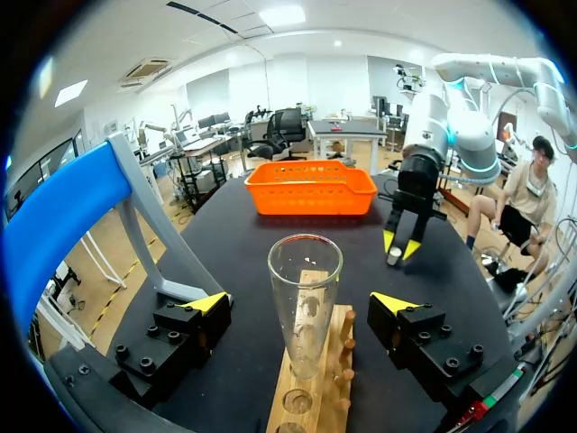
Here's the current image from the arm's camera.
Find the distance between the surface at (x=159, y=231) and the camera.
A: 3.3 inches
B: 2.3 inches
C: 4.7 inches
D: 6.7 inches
D: 6.7 inches
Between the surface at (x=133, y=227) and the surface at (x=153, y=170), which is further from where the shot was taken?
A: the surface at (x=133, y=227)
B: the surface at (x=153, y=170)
B: the surface at (x=153, y=170)
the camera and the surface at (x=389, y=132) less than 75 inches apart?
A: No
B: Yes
A: No
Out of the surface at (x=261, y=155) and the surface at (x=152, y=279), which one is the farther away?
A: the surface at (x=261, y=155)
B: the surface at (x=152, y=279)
A: the surface at (x=261, y=155)
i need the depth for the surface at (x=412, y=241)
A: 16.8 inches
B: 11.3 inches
B: 11.3 inches
